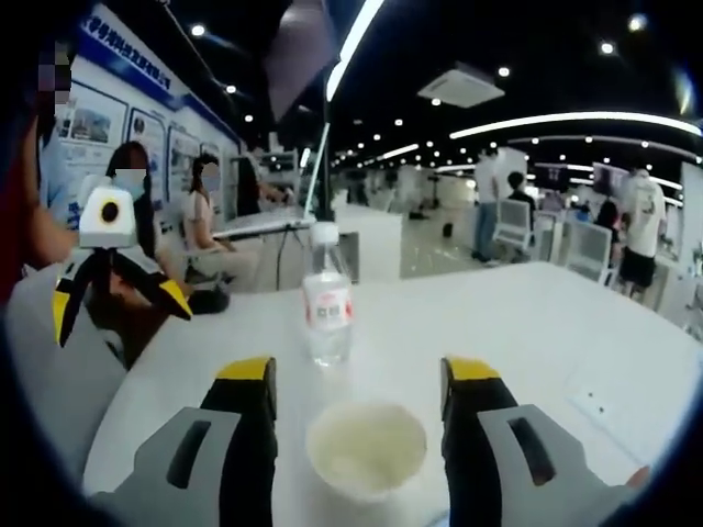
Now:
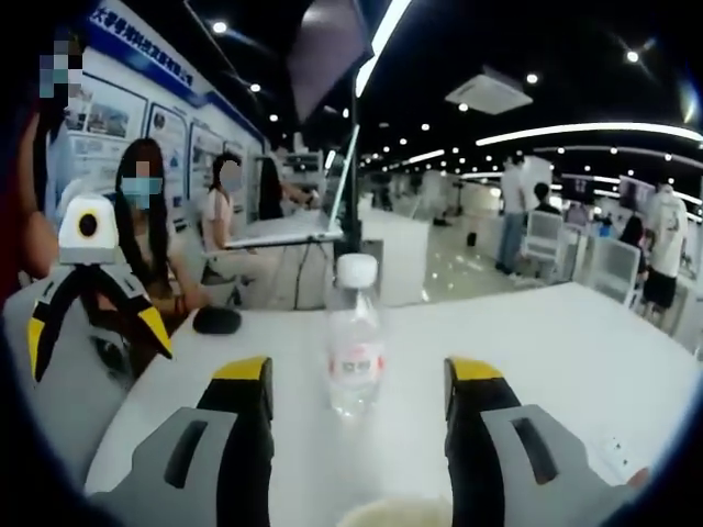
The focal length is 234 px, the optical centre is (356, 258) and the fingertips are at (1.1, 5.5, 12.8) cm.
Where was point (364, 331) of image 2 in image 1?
[333, 280]
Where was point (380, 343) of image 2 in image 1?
[347, 289]
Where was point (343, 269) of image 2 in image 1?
[314, 232]
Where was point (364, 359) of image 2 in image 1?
[333, 305]
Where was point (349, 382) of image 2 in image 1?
[323, 328]
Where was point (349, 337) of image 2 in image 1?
[321, 287]
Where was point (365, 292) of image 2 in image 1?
[332, 250]
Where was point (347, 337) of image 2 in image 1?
[319, 287]
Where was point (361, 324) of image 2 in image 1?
[330, 274]
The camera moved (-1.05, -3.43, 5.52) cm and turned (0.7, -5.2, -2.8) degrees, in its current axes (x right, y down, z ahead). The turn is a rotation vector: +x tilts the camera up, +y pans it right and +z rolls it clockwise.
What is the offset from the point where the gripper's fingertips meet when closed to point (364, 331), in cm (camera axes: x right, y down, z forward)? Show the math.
Match in image 1: (333, 280)
Lens distortion: small
Corrected for the turn = (333, 280) rotated by (-0.7, 5.2, 2.8) degrees = (353, 282)
Disparity in y = 282 − 331 = -49 px
Pixels from centre = 282 − 258 = 24 px
Depth = (focal length × move down − pixels from centre × move ahead) ÷ disparity = (234 × (-3.43) − 24 × 5.52) ÷ (-49) = (-802.62 − 132.48) ÷ (-49) = -935.1 ÷ (-49) = 19.1 cm
Right of the camera ≈ 0.6 cm
Down from the camera ≈ 6.2 cm
From the fingertips = (right, down, depth) − fingertips = (0.6, 6.2, 19.1) − (1.1, 5.5, 12.8) = (-0.5, 0.7, 6.3) cm
If I closed now, would that point be between the fingertips? no
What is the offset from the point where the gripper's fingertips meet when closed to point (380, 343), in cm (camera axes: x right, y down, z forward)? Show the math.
Match in image 1: (347, 289)
Lens distortion: too large to triangulate
Depth by eye ≈ 19.4 cm
Right of the camera ≈ 2.1 cm
Down from the camera ≈ 7.4 cm
From the fingertips = (right, down, depth) − fingertips = (2.1, 7.4, 19.4) − (1.1, 5.5, 12.8) = (1.0, 1.9, 6.6) cm
If I closed now, would that point be between the fingertips? no
